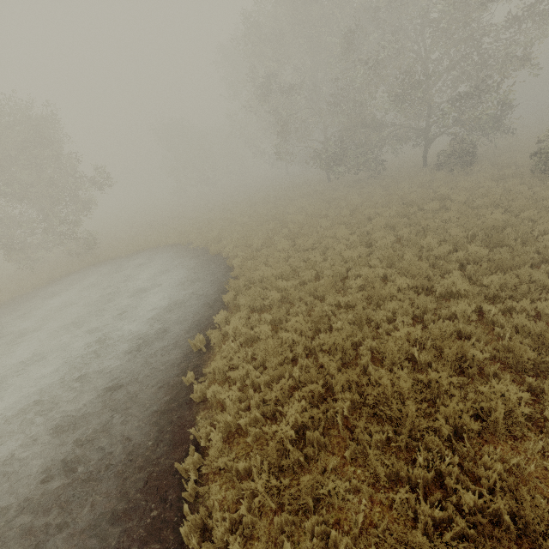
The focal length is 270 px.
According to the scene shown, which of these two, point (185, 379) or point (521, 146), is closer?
point (185, 379)

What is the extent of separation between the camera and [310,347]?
6711mm

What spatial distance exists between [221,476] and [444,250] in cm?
883

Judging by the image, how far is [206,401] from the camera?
245 inches

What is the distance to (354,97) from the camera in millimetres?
21266

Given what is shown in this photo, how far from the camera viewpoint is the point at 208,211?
1141 inches

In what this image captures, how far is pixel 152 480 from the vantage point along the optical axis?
4863 mm

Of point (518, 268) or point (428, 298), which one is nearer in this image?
point (428, 298)

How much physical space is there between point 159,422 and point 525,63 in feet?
81.7

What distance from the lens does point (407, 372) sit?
5223 mm

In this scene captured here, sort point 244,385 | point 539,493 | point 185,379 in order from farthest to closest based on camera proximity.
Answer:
point 185,379, point 244,385, point 539,493

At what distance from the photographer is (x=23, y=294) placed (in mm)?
17562

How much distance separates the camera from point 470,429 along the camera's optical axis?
4.18 meters

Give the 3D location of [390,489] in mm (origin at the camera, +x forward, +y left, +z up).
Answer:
(3953, -1674, -3095)

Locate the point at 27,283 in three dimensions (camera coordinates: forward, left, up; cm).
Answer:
(1877, 1692, -62)

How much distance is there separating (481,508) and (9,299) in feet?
77.9

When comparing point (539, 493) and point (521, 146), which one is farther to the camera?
point (521, 146)

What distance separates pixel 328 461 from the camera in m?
4.48

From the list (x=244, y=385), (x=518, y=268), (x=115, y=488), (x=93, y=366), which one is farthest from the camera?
(x=93, y=366)

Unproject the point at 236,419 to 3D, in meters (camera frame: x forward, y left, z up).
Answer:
(5.36, 0.75, -2.84)

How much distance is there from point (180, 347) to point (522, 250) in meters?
10.5

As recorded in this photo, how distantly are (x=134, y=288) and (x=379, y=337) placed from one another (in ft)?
40.7

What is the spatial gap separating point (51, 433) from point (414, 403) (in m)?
7.99
